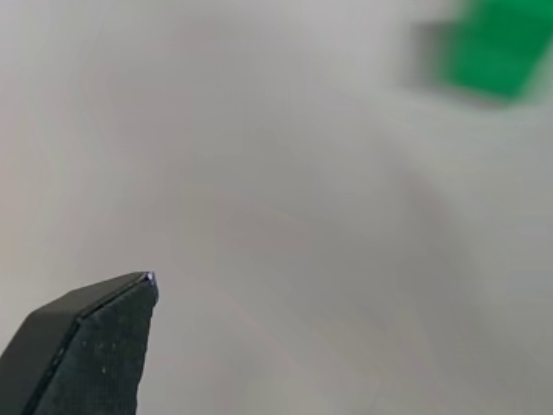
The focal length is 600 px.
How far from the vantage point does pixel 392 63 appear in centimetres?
19.2

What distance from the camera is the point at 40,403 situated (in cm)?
6.3

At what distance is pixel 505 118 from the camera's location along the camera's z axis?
0.184 meters

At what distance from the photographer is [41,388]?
64mm

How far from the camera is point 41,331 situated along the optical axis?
74mm

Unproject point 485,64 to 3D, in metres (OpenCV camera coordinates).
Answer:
(0.064, -0.044, 0.186)

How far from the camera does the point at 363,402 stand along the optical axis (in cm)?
13.4

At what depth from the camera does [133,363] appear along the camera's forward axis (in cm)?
8.8

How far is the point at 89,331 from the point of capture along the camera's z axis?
76 mm

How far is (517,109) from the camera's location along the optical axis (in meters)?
0.186
